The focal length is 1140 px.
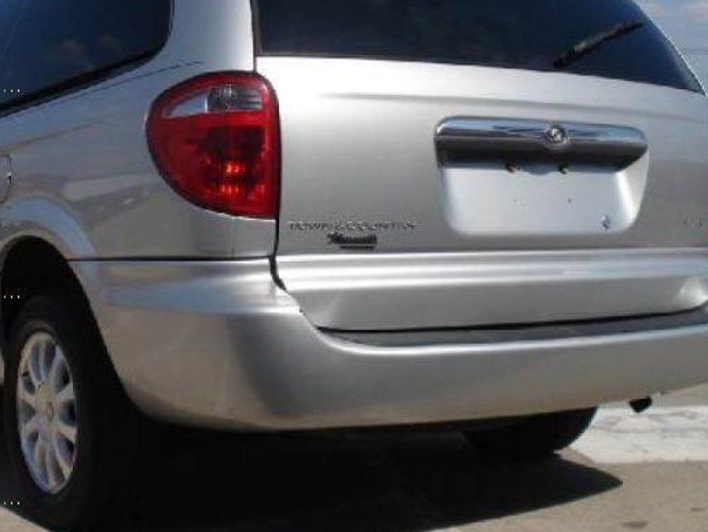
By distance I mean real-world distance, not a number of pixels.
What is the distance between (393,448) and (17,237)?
2017 millimetres

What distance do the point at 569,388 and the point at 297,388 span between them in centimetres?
90

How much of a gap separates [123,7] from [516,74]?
1.24 metres

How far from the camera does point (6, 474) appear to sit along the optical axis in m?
4.47

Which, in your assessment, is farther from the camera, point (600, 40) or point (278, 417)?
point (600, 40)

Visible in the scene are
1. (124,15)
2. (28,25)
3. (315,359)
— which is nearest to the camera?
(315,359)

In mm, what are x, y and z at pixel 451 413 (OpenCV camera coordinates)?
(269, 406, 3195)

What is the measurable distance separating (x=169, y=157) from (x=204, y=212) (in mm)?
197

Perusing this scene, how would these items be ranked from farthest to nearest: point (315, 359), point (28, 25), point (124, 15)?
point (28, 25)
point (124, 15)
point (315, 359)

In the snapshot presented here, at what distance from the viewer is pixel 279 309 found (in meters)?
2.93

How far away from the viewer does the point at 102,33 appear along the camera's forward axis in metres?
3.59

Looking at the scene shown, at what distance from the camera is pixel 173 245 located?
305 centimetres

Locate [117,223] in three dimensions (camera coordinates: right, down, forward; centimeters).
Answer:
(-68, -12, 323)

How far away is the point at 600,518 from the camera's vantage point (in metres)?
3.91

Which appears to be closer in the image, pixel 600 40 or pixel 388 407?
pixel 388 407

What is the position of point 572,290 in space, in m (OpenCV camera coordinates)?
(0.65, 0.07, 3.44)

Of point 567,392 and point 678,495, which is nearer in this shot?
point 567,392

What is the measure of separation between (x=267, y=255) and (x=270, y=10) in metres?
0.71

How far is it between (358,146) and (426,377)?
0.65 metres

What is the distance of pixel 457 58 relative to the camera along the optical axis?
337 cm

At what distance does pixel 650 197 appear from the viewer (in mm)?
3684

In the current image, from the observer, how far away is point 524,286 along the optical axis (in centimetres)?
333

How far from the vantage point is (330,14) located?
10.6ft
